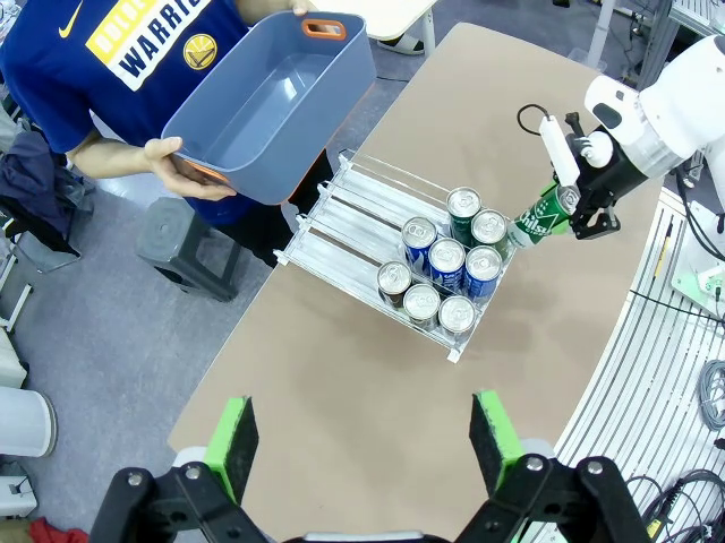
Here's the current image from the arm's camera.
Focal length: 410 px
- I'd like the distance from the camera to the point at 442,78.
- It's about 83.3 cm away.
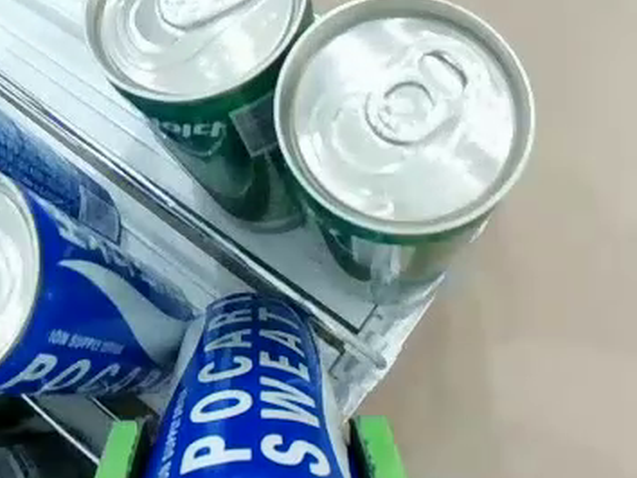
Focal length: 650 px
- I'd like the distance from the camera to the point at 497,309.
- It's about 25.7 cm away.
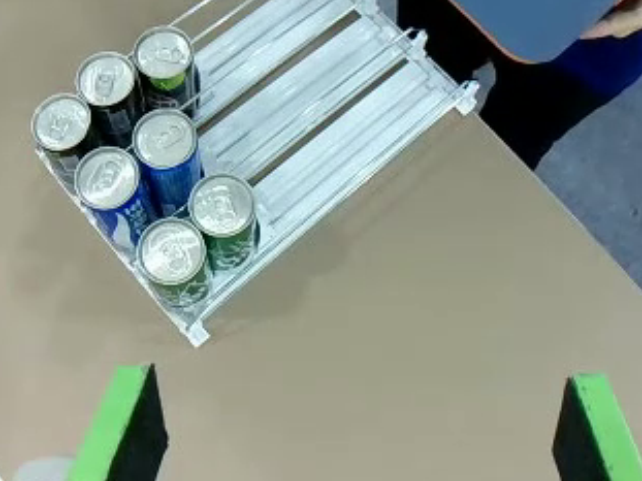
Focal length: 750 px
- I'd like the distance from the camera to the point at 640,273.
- It's about 171.6 cm away.
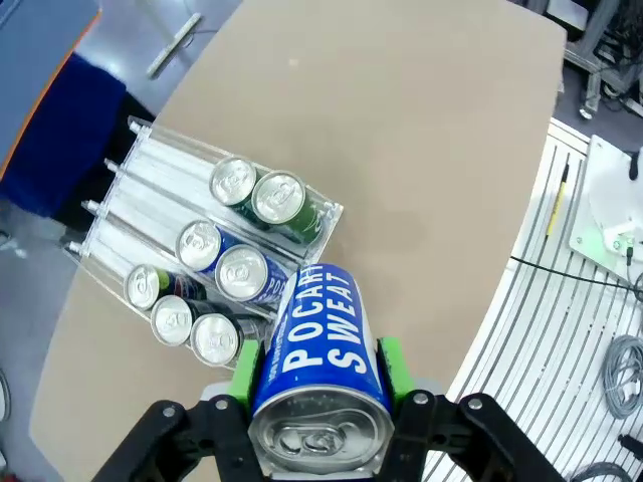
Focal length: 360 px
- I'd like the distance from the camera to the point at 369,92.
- It's about 49.9 cm away.
